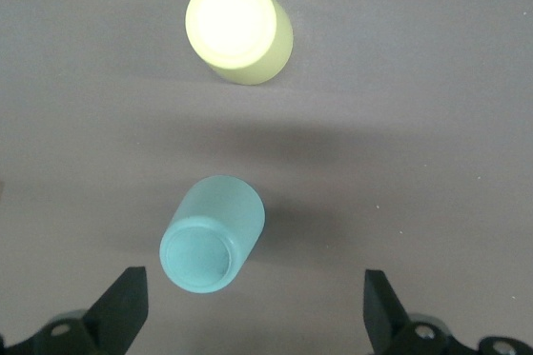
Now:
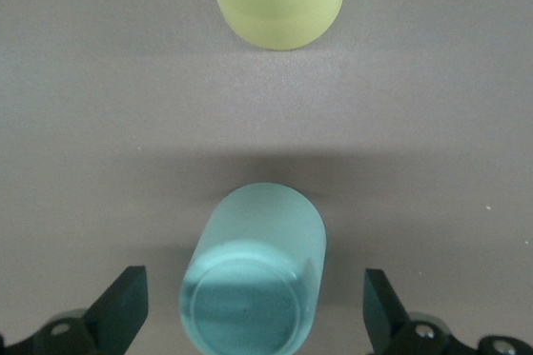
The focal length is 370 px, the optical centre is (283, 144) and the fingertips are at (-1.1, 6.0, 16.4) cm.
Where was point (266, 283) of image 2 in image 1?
[214, 244]
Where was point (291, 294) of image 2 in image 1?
[228, 252]
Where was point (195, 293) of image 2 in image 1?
[170, 244]
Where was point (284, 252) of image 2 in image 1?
[227, 227]
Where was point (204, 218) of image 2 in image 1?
[182, 194]
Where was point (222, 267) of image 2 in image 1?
[188, 230]
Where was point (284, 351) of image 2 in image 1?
[220, 283]
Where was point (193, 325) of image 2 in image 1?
[167, 264]
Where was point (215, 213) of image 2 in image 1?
[189, 193]
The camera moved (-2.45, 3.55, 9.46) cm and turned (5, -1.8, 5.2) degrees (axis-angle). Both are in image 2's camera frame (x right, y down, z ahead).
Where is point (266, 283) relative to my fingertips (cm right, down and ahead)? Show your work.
In image 1: (214, 244)
Lens distortion: small
With the camera's turn undone = (214, 244) rotated by (-5, 1.8, -5.2) degrees = (235, 284)
Disparity in x = 235 - 266 = -31 px
Pixels from centre = 235 - 283 = -48 px
Depth = (focal length × move right - pixels from centre × move ahead) / disparity = (370 × (-2.45) - (-48) × 9.46) / (-31) = (-906.5 - (-454.08)) / (-31) = -452.42 / (-31) = 14.6 cm
Right of the camera = (x - centre x) × depth / focal length = (266 - 283) × 14.6 / 370 = -0.7 cm
Down from the camera = (y - centre y) × depth / focal length = (283 - 144) × 14.6 / 370 = 5.5 cm
From the fingertips = (right, down, depth) - fingertips = (-0.7, 5.5, 14.6) - (-1.1, 6.0, 16.4) = (0.4, -0.5, -1.8) cm
Would the fingertips close on that exact spot? yes
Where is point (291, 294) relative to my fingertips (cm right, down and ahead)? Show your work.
In image 1: (228, 252)
Lens distortion: small
With the camera's turn undone = (228, 252) rotated by (-5, 1.8, -5.2) degrees = (250, 292)
Disparity in x = 250 - 291 = -41 px
Pixels from centre = 250 - 283 = -33 px
Depth = (focal length × move right - pixels from centre × move ahead) / disparity = (370 × (-2.45) - (-33) × 9.46) / (-41) = (-906.5 - (-312.18)) / (-41) = -594.32 / (-41) = 14.5 cm
Right of the camera = (x - centre x) × depth / focal length = (291 - 283) × 14.5 / 370 = 0.3 cm
Down from the camera = (y - centre y) × depth / focal length = (294 - 144) × 14.5 / 370 = 5.9 cm
From the fingertips = (right, down, depth) - fingertips = (0.3, 5.9, 14.5) - (-1.1, 6.0, 16.4) = (1.4, -0.1, -1.9) cm
Would the fingertips close on that exact spot? yes
